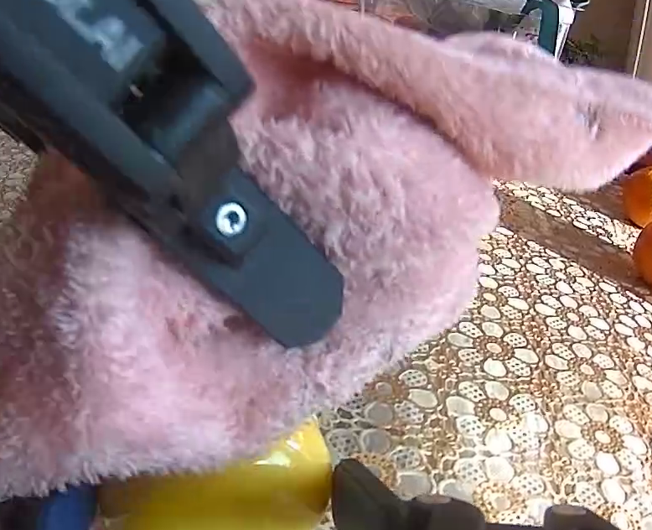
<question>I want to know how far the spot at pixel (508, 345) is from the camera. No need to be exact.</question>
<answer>I'd estimate 292 mm.</answer>
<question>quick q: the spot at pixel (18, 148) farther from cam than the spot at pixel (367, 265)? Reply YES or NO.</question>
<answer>YES</answer>
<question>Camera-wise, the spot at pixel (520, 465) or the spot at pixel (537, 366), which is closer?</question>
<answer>The spot at pixel (520, 465) sits closer.</answer>
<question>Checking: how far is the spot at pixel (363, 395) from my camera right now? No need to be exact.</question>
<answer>Looks like 248 mm.</answer>
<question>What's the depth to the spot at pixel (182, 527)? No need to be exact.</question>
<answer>Around 118 mm.</answer>
